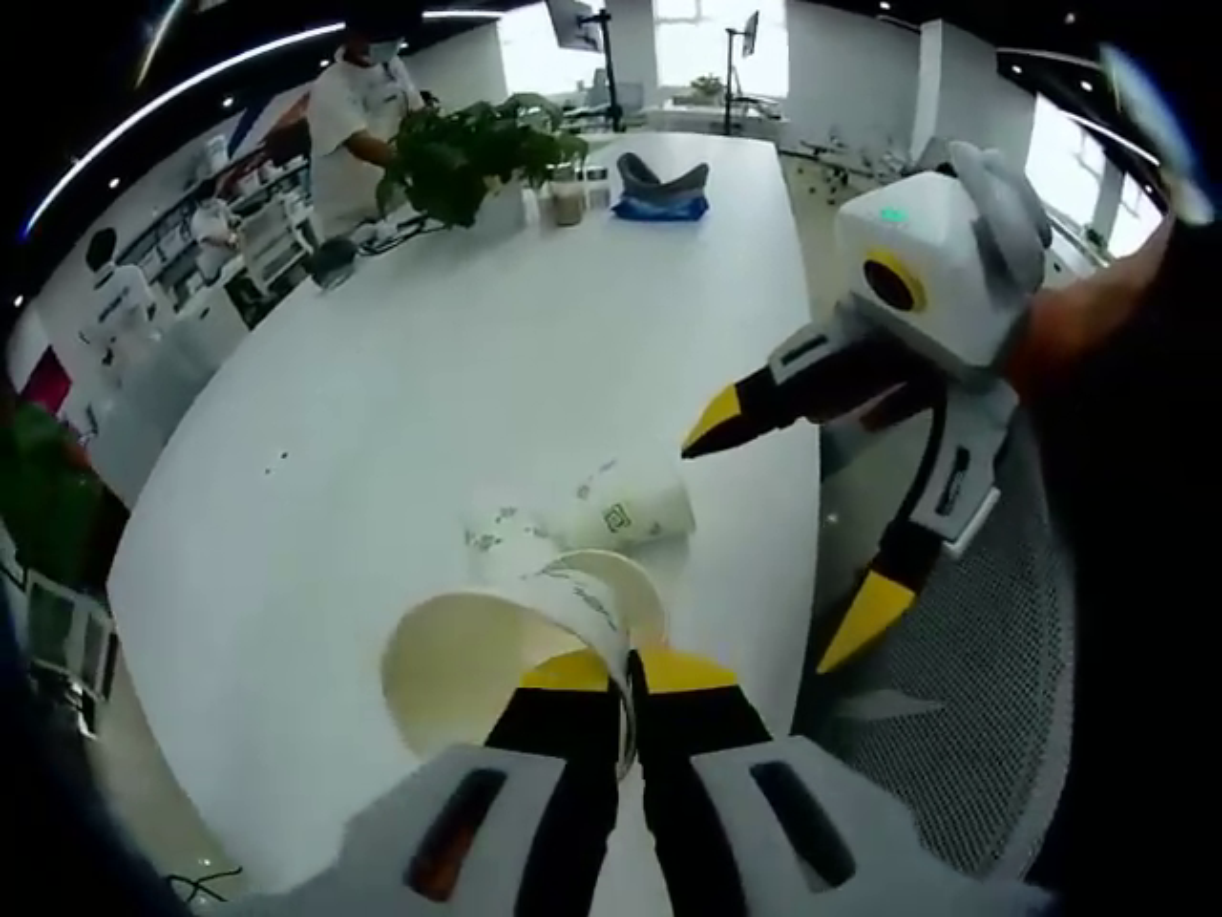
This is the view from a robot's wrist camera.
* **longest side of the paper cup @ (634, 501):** 3.6 inches
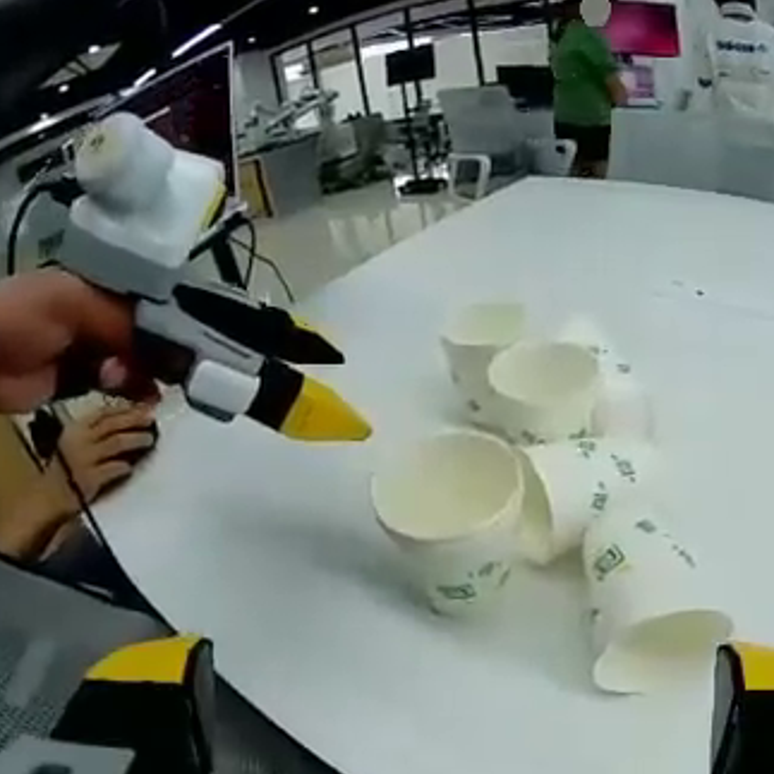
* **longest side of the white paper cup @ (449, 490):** 3.8 inches
